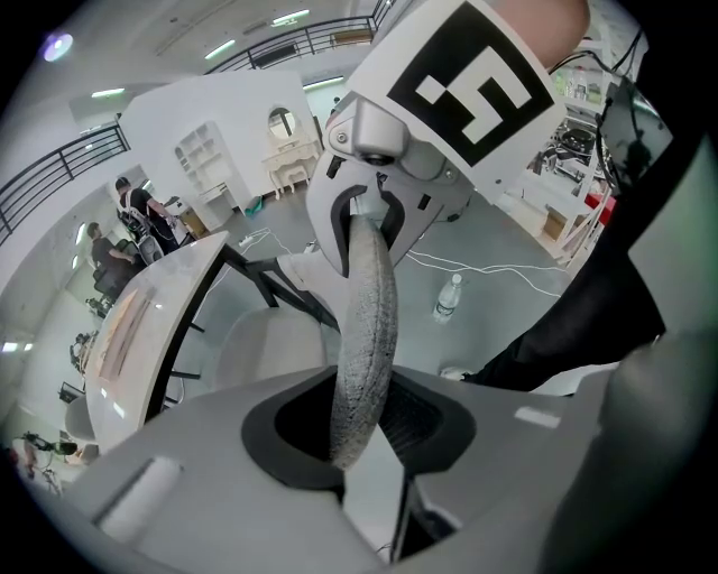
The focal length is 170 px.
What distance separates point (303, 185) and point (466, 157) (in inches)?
135.91

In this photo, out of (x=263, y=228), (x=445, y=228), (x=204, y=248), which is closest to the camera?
(x=204, y=248)

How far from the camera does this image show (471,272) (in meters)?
1.001

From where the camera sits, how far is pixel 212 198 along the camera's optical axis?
2256 millimetres

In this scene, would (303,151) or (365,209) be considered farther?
(303,151)

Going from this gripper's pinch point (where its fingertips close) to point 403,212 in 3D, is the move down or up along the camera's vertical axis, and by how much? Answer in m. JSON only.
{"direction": "up", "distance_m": 0.110}

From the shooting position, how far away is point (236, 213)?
2.918 metres

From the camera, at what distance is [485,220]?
1280 mm

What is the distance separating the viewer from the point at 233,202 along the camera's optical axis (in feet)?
9.329

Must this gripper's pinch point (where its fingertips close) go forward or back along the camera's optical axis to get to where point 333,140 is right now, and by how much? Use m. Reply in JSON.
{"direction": "back", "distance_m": 0.023}

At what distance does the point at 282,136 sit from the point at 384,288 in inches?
140.37

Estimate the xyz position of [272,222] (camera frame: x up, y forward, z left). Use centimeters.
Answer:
(83.5, 213.3, 113.1)

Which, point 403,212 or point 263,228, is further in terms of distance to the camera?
point 263,228

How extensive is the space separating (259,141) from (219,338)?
317.3 centimetres

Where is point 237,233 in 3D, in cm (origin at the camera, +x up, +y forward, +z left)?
(75.1, 223.2, 177.9)

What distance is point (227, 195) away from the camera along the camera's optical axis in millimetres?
2668

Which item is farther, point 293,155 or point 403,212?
point 293,155

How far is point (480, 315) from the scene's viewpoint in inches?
32.48

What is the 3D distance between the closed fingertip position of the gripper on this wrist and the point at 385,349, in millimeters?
34

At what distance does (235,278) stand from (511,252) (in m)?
2.485

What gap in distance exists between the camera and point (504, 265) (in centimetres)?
96.3

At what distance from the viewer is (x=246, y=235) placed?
6.806ft

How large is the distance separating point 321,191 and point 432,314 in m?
0.957

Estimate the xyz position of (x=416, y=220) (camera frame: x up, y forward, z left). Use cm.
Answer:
(5.0, 12.6, -5.0)

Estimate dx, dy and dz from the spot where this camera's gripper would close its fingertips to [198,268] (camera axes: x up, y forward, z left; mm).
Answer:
(86, 197, 366)

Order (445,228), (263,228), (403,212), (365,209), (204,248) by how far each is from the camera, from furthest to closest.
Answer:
(263,228) → (365,209) → (445,228) → (204,248) → (403,212)

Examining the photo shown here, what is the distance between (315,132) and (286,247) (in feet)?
7.767
